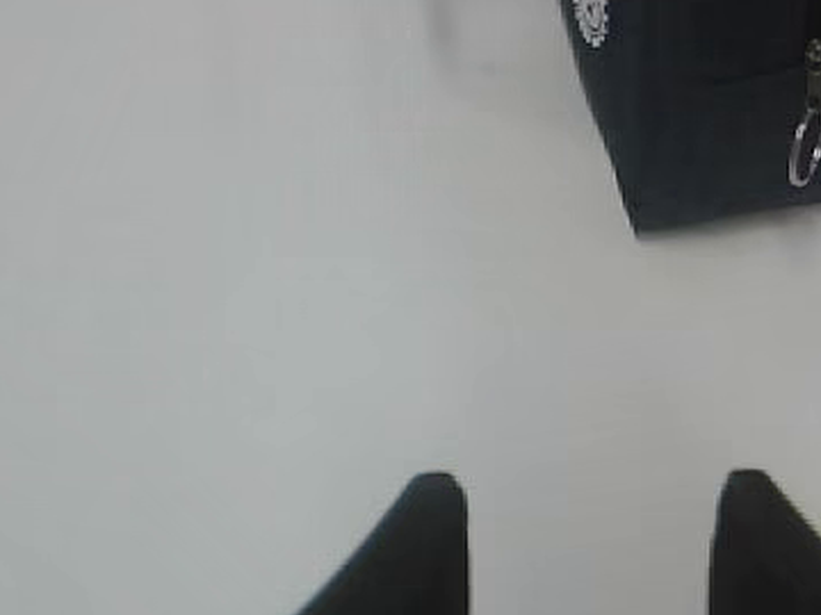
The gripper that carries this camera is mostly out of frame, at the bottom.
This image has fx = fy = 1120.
Ignoring sideways offset, the white emblem located at 589,1 is ahead of the fingertips along the tool axis by 31.6 centimetres.
The vertical component of the white emblem located at 589,1's offset from the gripper axis, in the wrist image, is 1.7 centimetres up.
